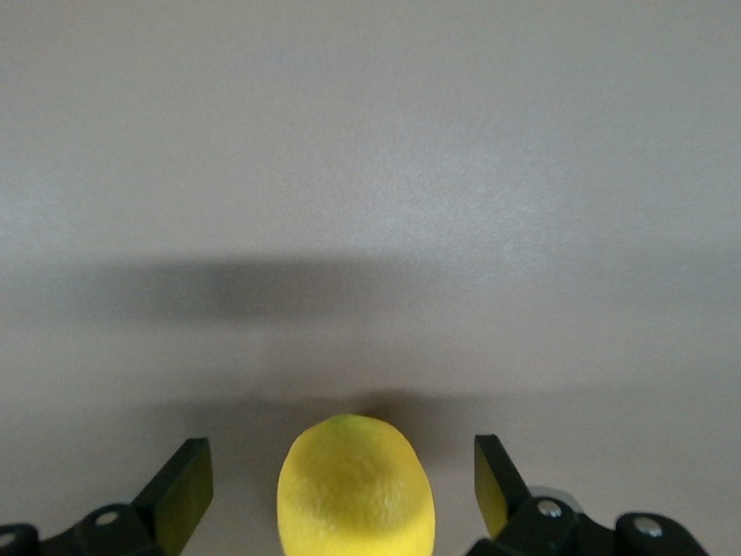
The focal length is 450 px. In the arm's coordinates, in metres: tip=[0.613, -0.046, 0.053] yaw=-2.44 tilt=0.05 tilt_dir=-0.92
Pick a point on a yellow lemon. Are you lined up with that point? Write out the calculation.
Yellow lemon: pixel (356, 492)
Where the gripper would land: (345, 429)
Offset right in the picture ≈ 0.004 m
Offset up in the picture ≈ -0.017 m
Picture right, in the arm's axes = (cos(yaw), sin(yaw)) = (cos(-2.44), sin(-2.44)) = (-0.764, -0.645)
Picture up, in the arm's axes = (-sin(yaw), cos(yaw)) = (0.645, -0.764)
Move = offset right * picture right + offset up * picture up = 0.004 * (-0.764, -0.645) + (-0.017) * (0.645, -0.764) = (-0.014, 0.010) m
New position = tip + move = (0.613, -0.046) + (-0.014, 0.010) = (0.599, -0.036) m
Length of the move = sqrt((-0.014)^2 + 0.010^2) = 0.017 m
Lined up (within 0.02 m)? 0.017 < 0.02, so yes
